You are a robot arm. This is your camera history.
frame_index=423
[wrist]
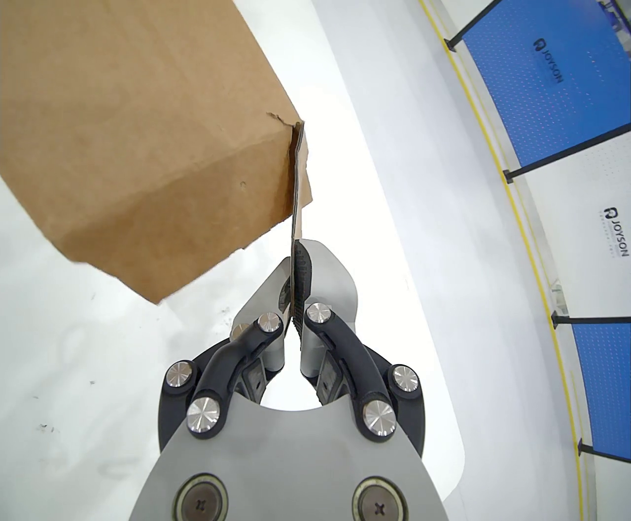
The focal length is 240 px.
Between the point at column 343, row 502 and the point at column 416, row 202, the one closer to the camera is the point at column 343, row 502.
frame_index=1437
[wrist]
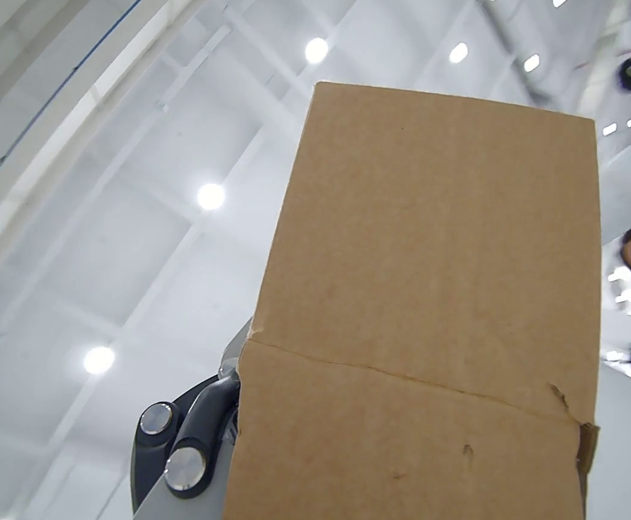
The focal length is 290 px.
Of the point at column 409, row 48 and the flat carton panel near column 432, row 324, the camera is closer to the flat carton panel near column 432, row 324.
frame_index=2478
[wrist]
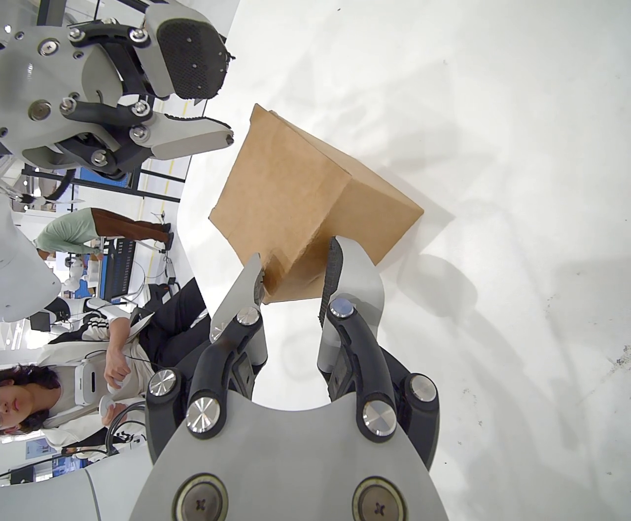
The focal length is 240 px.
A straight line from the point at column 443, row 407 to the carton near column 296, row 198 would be 0.14 meters long.
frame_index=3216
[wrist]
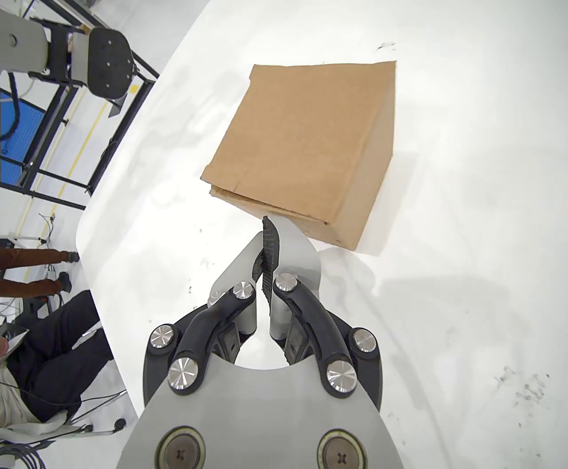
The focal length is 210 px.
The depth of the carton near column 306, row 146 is 0.11 meters.
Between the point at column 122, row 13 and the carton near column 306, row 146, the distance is 4.14 meters.
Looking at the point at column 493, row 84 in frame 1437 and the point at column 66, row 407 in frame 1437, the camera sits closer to the point at column 66, row 407 in frame 1437.
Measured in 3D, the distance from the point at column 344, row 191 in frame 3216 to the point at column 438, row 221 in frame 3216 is 0.09 meters.
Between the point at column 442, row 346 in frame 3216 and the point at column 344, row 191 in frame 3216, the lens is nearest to the point at column 344, row 191 in frame 3216.
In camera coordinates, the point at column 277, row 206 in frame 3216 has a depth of 0.10 meters.
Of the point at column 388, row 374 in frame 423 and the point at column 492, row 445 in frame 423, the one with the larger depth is the point at column 492, row 445 in frame 423.
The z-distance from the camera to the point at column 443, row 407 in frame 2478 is 0.13 meters.
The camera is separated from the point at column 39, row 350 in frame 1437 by 3.03 meters.
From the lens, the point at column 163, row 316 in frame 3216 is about 0.24 meters away.
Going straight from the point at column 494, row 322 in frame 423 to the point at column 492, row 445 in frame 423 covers 0.81 meters.
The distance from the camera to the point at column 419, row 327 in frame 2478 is 0.14 meters.
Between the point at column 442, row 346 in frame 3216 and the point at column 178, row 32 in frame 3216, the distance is 2.48 meters.
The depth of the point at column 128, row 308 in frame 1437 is 3.33 meters.
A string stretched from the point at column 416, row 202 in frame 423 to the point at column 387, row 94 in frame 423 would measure 0.76 meters.
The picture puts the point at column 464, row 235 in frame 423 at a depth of 1.59 meters.
